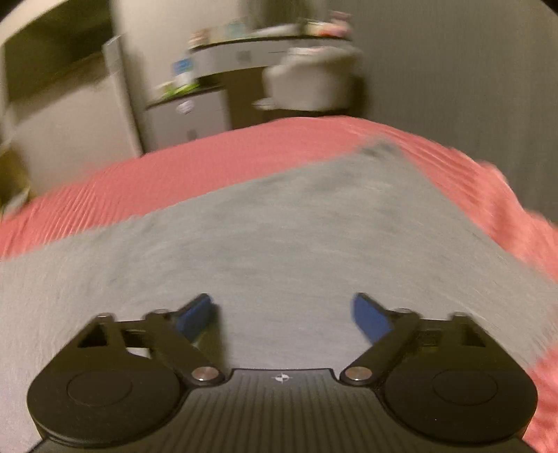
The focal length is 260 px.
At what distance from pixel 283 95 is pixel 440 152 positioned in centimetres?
107.8

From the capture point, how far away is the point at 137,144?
1310mm

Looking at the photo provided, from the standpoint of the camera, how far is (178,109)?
1160 mm

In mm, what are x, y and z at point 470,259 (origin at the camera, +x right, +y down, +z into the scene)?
(141, 17, 161)

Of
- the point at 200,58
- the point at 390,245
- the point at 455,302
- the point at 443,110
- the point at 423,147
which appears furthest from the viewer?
the point at 200,58

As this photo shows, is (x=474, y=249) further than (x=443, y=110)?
No

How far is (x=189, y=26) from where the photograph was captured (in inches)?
45.50

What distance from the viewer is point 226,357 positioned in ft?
0.449

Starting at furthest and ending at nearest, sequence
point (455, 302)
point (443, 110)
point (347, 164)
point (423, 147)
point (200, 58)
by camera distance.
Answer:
point (200, 58) > point (443, 110) > point (423, 147) > point (347, 164) > point (455, 302)

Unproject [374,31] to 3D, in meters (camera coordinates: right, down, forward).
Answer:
(0.479, -1.095, 1.013)

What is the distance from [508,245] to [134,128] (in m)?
1.659

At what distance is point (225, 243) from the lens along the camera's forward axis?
199 millimetres

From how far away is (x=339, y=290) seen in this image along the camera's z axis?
166 mm

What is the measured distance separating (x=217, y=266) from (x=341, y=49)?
1.290 meters

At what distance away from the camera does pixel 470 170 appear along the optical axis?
0.265 m

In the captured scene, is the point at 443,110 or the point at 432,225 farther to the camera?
the point at 443,110

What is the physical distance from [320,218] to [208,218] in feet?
0.309

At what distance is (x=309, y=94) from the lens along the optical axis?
1.160 meters

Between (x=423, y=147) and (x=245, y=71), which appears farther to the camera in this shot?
(x=245, y=71)

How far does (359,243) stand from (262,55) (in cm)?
137.9

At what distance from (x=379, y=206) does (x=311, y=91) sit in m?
1.164

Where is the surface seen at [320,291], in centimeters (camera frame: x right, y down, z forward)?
(2.3, 3.6, 16.7)

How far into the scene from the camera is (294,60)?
1.017m
